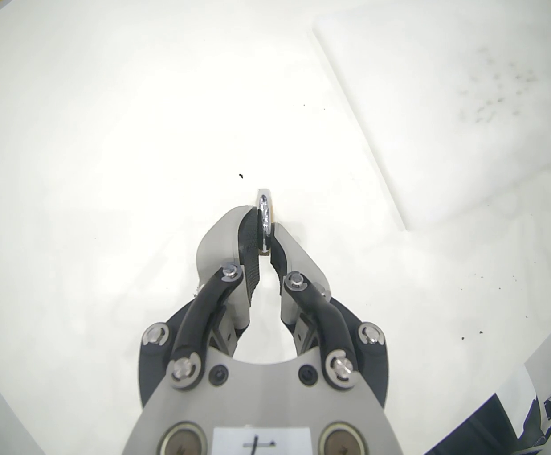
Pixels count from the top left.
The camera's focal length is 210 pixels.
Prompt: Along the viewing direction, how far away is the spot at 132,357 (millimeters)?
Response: ~164 mm

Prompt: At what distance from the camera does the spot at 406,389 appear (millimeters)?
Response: ~184 mm

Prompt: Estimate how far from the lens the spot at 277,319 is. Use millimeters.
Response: ~175 mm

